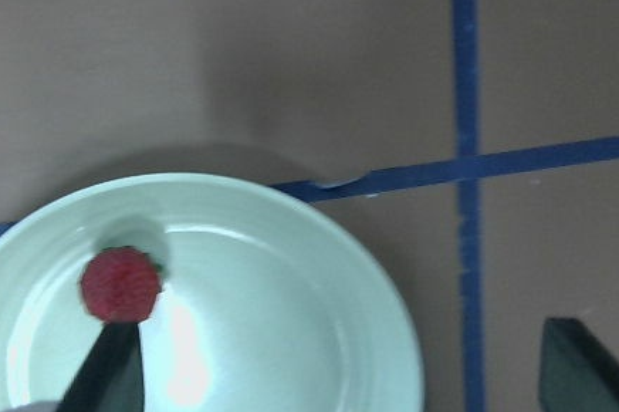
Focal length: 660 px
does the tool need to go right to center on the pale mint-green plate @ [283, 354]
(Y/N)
N
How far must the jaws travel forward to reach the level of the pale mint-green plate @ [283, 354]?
0.113 m forward.
